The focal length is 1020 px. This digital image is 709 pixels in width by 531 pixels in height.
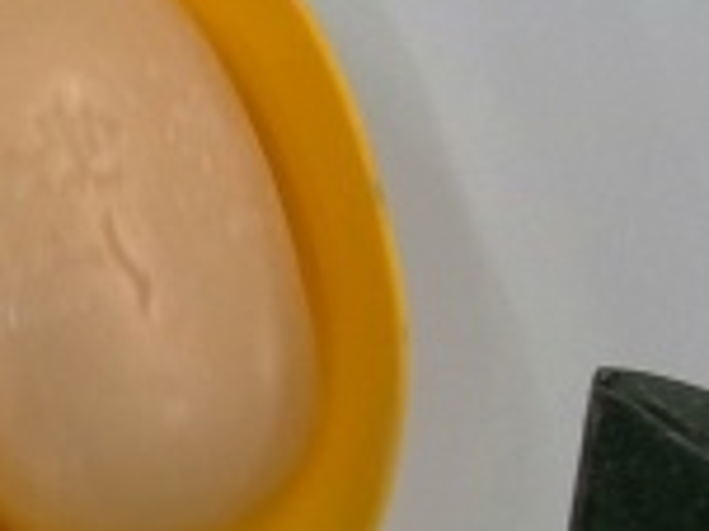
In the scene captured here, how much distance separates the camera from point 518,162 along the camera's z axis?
0.209 metres

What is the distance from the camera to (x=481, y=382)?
0.194 metres

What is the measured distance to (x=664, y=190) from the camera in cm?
21.5

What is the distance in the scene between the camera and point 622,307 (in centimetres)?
20.5

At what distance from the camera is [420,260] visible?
19.9 centimetres

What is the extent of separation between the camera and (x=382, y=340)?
0.186 metres

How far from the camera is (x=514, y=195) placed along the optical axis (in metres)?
0.207

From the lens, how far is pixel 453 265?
0.200 metres

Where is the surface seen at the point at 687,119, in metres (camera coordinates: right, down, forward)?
(0.062, -0.027, 0.221)

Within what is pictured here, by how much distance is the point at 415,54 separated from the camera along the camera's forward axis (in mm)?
212

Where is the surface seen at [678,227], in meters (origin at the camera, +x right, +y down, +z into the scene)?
(0.059, -0.006, 0.213)
